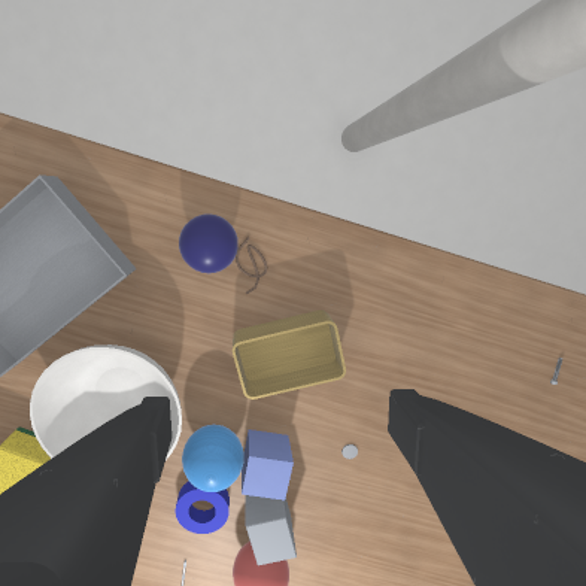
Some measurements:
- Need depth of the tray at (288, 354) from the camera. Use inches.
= 16.8
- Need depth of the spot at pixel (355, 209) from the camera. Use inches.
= 53.2
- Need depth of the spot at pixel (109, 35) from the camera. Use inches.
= 43.8
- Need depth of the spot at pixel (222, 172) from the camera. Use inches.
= 49.6
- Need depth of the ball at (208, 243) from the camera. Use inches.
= 13.1
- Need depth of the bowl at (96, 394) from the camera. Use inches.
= 16.1
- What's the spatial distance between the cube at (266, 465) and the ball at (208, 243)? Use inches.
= 9.5
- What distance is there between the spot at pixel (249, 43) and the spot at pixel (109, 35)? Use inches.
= 17.2
